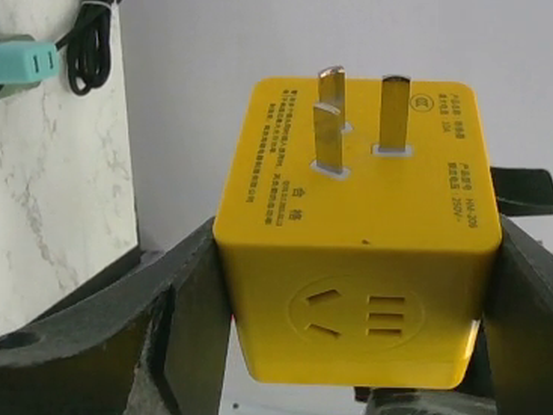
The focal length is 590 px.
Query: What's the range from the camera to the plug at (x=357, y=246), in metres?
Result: Roughly 0.115 metres
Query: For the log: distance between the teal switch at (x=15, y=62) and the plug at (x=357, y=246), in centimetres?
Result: Roughly 39.8 centimetres
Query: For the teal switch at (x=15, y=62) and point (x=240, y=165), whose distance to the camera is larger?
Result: The teal switch at (x=15, y=62)
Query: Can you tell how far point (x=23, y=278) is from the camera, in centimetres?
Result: Roughly 57.6 centimetres
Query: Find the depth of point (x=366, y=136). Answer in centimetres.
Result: Roughly 13.8 centimetres
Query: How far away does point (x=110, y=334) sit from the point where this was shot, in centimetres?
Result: Roughly 8.3 centimetres
